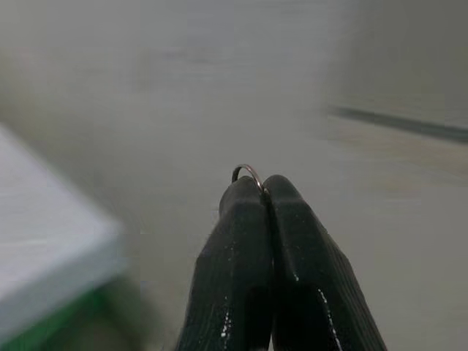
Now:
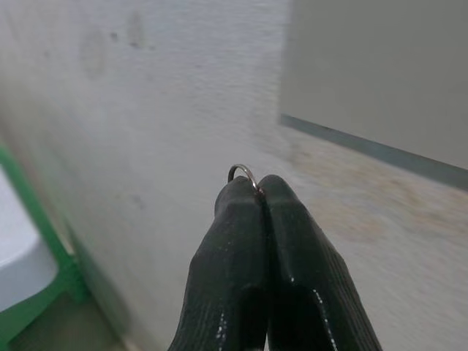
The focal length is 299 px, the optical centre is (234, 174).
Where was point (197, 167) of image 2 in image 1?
[248, 158]
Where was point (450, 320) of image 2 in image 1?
out of view
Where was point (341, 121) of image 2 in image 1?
[388, 110]
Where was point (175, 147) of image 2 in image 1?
[225, 142]
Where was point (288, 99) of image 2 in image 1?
[343, 97]
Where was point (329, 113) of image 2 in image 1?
[379, 105]
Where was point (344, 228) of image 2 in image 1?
[386, 193]
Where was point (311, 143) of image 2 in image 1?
[361, 129]
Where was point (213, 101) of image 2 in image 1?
[270, 101]
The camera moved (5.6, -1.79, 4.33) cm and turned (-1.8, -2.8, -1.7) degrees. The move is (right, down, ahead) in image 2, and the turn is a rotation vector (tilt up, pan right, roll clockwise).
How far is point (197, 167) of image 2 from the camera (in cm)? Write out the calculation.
Same point in image 1: (248, 158)
Lens distortion: small
With the camera's turn undone = (248, 158) rotated by (1.8, 2.8, 1.7) degrees = (263, 149)
Disparity in x = 263 - 197 = 66 px
Pixels from centre = 263 - 234 = 29 px
Depth = (focal length · move right - pixels from centre · move ahead) / disparity = (299 · 5.6 - 29 · 4.33) / 66 = (1674.4 - 125.57) / 66 = 1548.83 / 66 = 23.5 cm
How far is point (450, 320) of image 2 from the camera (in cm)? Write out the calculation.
Same point in image 1: out of view, so can't triangulate
Estimated depth ≈ 13.0 cm
